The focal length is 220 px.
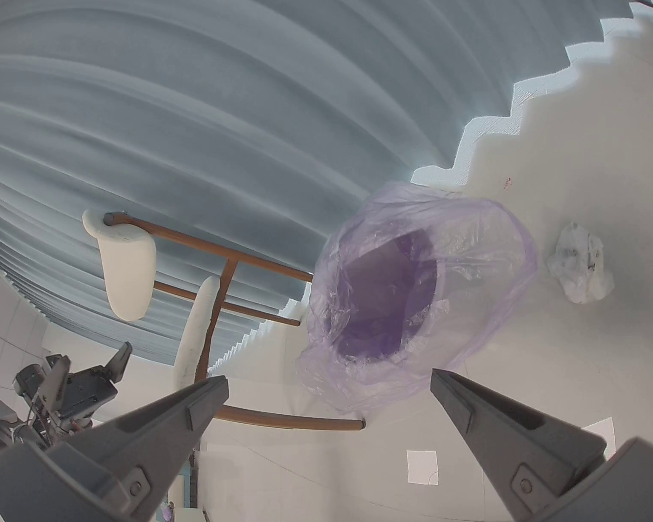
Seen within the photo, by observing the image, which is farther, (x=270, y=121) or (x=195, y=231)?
(x=195, y=231)

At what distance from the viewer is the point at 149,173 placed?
55.5cm

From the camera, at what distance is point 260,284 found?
90.1 cm

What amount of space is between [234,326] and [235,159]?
1.256 m

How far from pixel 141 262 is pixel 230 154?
15.05 inches

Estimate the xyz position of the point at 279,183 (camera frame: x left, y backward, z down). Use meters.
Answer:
(0.133, -0.609, -0.220)

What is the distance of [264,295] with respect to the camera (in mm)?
1050

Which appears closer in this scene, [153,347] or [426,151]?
[426,151]

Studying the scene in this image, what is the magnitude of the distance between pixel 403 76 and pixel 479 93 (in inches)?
7.82

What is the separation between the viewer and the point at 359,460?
0.390 meters

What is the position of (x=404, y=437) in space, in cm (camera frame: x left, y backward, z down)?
(-15.0, -34.0, 34.2)

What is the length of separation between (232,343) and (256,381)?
81.2cm

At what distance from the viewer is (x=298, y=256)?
2.734 feet

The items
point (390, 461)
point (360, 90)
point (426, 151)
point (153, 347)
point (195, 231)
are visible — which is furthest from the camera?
point (153, 347)

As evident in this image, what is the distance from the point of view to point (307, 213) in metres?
0.671

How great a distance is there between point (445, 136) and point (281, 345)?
105.7cm

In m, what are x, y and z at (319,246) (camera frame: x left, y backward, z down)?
(0.025, -0.783, -0.051)

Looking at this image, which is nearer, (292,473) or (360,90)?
(360,90)

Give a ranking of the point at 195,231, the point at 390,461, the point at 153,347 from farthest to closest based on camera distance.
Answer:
the point at 153,347
the point at 195,231
the point at 390,461

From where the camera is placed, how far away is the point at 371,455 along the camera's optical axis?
1.227 ft

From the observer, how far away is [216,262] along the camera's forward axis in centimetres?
80.8

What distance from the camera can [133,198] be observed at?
0.552 meters

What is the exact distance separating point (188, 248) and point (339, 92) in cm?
71.1
